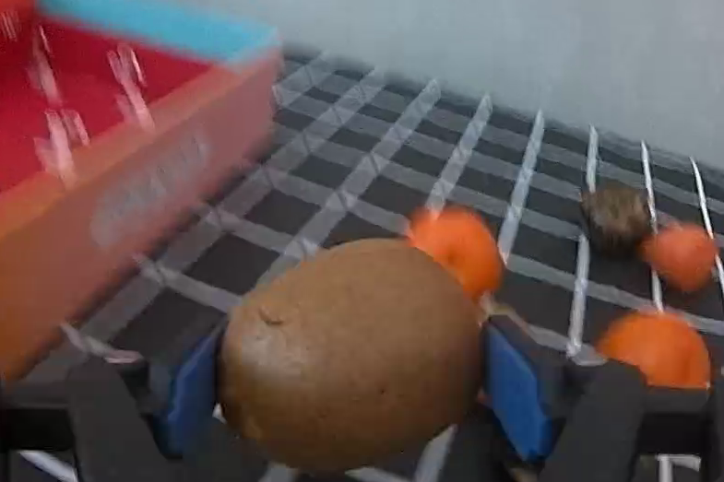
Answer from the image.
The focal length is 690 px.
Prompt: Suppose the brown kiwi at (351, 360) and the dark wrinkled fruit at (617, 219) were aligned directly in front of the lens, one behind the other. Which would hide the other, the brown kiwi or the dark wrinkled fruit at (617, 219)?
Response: the brown kiwi

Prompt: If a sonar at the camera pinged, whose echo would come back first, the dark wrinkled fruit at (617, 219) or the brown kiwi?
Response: the brown kiwi

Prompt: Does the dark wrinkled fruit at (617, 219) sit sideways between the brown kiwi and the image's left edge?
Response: no

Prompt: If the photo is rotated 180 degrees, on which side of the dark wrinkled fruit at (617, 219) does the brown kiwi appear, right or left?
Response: right

